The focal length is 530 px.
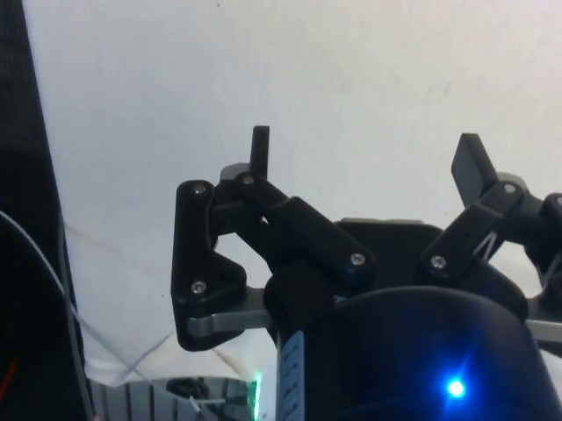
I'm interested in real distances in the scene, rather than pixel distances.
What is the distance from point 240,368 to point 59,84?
46.9 cm

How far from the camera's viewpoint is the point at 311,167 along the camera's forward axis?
1.914 ft

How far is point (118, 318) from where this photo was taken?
767 mm

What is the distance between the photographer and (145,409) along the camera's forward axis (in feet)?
3.00

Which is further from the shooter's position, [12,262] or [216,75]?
[12,262]

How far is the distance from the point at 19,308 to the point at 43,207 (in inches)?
21.39

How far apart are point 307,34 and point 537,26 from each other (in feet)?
0.67

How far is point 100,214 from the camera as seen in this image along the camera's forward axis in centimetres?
64.3

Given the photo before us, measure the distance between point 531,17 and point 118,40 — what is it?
37.3 cm

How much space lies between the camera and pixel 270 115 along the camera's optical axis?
21.47 inches

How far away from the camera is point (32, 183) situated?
150.7 centimetres

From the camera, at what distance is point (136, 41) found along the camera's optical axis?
19.81 inches

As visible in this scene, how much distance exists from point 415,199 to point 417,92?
132 millimetres

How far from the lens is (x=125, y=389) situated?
2.892 feet

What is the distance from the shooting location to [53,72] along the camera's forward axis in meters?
0.53

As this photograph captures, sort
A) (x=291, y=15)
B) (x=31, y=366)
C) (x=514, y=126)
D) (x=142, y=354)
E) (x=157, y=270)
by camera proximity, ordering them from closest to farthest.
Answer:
1. (x=291, y=15)
2. (x=514, y=126)
3. (x=157, y=270)
4. (x=142, y=354)
5. (x=31, y=366)

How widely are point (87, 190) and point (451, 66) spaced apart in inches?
16.39

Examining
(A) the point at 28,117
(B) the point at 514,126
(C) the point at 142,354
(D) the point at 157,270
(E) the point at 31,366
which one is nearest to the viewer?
(B) the point at 514,126

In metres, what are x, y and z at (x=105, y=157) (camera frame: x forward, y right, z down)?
(0.589, -0.194, -0.069)

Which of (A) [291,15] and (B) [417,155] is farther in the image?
(B) [417,155]

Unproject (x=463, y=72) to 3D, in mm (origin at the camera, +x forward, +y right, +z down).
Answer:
(506, 170, -139)

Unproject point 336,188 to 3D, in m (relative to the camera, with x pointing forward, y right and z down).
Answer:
(0.600, 0.061, -0.036)

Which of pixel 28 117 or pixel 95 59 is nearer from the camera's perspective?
pixel 95 59
